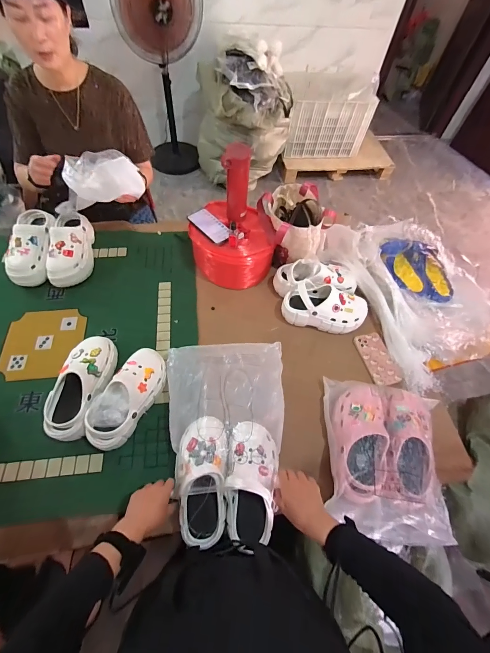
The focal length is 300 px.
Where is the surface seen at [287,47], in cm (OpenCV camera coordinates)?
(26.0, -172.1, 183.5)

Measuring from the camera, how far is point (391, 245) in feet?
2.963

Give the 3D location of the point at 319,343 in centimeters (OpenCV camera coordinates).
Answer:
(22.3, 5.0, 89.2)

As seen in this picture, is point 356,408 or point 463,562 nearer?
point 356,408

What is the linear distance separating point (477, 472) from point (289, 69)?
2364mm

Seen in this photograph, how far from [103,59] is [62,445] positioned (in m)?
2.172

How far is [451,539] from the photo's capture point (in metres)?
0.607

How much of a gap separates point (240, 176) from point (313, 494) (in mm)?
783

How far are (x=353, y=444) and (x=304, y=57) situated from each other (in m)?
2.293

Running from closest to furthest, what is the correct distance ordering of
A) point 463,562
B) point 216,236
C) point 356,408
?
1. point 356,408
2. point 216,236
3. point 463,562

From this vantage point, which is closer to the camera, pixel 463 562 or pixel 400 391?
pixel 400 391

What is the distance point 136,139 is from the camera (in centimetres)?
105.2

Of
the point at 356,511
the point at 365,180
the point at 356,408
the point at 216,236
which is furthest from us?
the point at 365,180

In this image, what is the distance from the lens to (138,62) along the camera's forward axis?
1.790 m

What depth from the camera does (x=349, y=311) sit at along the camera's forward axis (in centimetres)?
83.8

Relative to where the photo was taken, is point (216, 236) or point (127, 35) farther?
point (127, 35)

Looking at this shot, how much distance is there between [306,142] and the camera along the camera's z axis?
6.482ft

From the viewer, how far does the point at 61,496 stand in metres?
0.655

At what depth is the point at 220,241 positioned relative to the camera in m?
0.873

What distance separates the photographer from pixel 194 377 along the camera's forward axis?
2.402 ft

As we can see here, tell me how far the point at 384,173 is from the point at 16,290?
7.534 ft

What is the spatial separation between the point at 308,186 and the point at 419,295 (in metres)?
0.463

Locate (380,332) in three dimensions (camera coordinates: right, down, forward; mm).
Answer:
(398, 16, 875)
